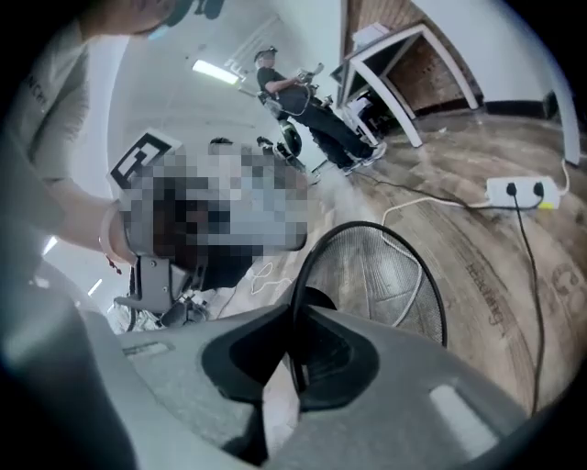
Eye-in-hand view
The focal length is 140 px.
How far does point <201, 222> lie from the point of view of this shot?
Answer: 80 mm
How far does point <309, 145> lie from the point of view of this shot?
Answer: 5196 mm
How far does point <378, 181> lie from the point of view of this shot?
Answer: 784 mm
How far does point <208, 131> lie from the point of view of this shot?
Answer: 3369 mm
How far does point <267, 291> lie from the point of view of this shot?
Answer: 789 mm
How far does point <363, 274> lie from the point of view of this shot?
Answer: 405 mm
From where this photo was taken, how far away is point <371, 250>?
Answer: 453 mm
